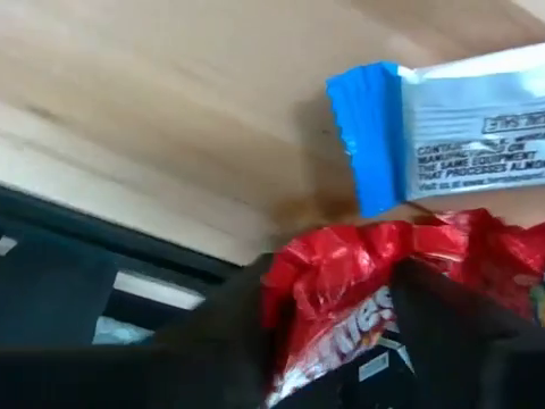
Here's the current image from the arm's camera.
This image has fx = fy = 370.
**between the spot at pixel (140, 280) and the red candy packet located at (497, 257) which is further from camera**
The spot at pixel (140, 280)

**Estimate the real-world distance between the red candy packet located at (497, 257) and the spot at pixel (471, 382). No need to be exact.**
39 millimeters

**I'd like the distance from the camera to the spot at pixel (476, 299). No need to be exact.**
71 millimeters

**depth check: the spot at pixel (471, 382) beyond the spot at pixel (350, 286)? Answer yes or no.**
No

**What distance is the spot at pixel (220, 126) from the camera at? No need to be exact.**
81 millimeters

**What's the camera depth reading for the spot at pixel (411, 128)? No need to be exact.**
67 millimeters

**I'd like the distance from the camera to the spot at pixel (392, 141). No need to be exact.**
71 millimeters

